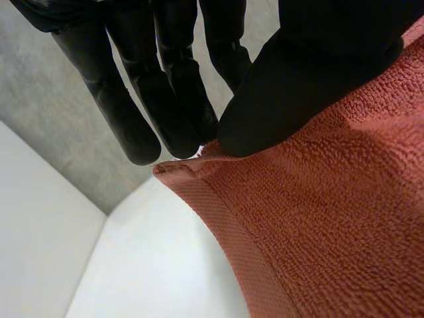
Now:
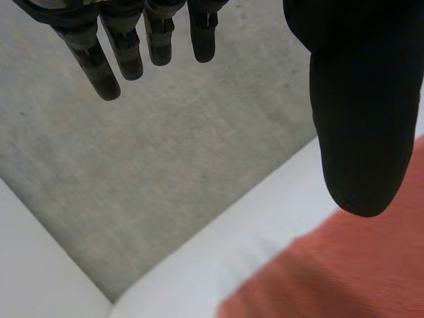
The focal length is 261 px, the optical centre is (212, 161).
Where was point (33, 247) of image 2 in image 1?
[6, 154]
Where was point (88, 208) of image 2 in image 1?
[67, 113]
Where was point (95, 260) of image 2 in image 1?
[82, 171]
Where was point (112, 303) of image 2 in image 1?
[107, 215]
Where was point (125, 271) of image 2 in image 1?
[117, 183]
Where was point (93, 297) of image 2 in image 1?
[85, 208]
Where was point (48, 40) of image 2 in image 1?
out of view
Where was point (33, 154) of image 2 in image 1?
out of view
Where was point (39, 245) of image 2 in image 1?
[14, 153]
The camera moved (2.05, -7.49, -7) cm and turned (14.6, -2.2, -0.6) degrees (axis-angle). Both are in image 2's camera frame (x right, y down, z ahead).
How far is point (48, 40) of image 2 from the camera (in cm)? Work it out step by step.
Same point in image 1: out of view, so can't triangulate
Depth ≈ 58.3 cm
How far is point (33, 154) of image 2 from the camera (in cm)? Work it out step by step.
Same point in image 1: out of view, so can't triangulate
Depth ≈ 59.0 cm
